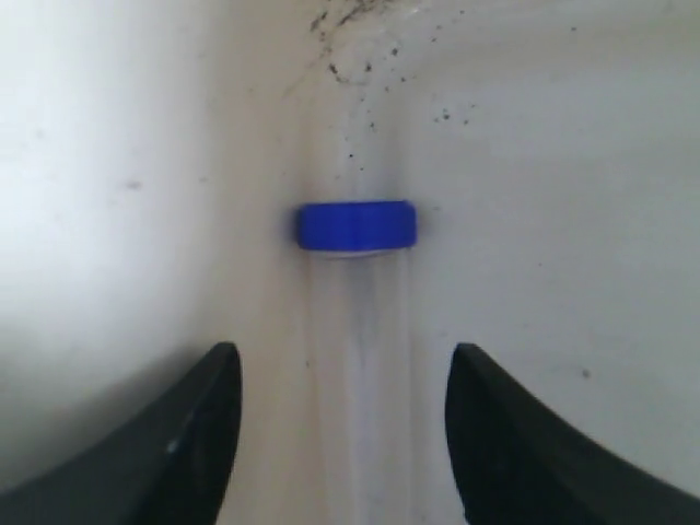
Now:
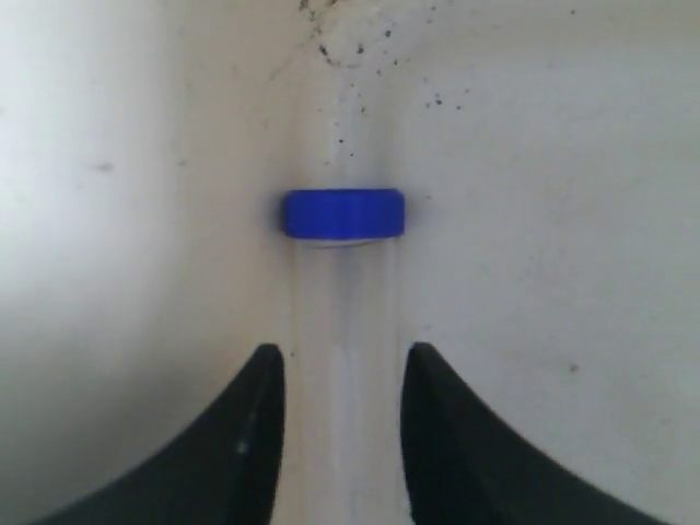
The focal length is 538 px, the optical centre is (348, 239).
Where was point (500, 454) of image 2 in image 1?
on the gripper
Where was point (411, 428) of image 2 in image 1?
on the gripper
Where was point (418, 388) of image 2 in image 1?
on the gripper
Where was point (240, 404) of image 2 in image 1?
on the gripper
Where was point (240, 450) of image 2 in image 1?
on the gripper
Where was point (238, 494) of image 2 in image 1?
on the gripper
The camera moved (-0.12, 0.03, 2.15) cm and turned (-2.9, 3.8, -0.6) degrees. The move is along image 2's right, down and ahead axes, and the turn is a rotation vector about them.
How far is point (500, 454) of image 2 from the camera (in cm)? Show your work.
In image 1: it moves with the camera, so can't triangulate
Depth ≈ 7.6 cm
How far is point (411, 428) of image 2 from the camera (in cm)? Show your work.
In image 1: it moves with the camera, so can't triangulate
Depth ≈ 10.6 cm
